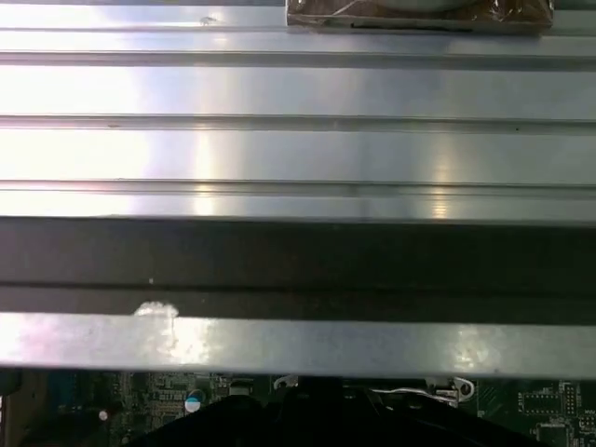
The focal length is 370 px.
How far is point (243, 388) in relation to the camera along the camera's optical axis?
0.192 meters

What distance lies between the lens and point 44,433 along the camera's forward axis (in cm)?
17.3

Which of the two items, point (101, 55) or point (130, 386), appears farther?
point (101, 55)

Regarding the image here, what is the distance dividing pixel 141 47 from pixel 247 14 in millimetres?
68

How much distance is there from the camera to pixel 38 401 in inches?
6.92

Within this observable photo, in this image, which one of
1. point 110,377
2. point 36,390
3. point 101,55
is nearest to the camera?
point 36,390

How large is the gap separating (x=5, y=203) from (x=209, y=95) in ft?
0.452

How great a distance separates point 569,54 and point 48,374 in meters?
0.344

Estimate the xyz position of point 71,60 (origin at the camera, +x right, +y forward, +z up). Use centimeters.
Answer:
(-13.7, 22.0, 10.2)

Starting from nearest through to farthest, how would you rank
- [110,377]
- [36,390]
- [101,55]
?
[36,390]
[110,377]
[101,55]

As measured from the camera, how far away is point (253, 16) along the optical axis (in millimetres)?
229

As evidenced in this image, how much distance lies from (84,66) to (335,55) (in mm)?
153

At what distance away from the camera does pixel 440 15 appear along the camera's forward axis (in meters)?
0.222

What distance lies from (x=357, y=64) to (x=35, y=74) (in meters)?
0.195

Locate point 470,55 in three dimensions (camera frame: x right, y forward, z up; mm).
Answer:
(106, 224, 106)

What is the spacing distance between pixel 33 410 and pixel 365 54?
0.260 metres

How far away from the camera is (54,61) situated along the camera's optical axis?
22.0 centimetres

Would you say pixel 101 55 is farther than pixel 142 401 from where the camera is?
Yes

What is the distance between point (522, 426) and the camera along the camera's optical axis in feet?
0.628

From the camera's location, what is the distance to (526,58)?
224mm

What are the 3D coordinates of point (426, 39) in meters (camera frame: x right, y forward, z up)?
(0.079, 0.226, 0.117)

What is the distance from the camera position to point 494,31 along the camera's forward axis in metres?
0.224

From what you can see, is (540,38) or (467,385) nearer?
(467,385)
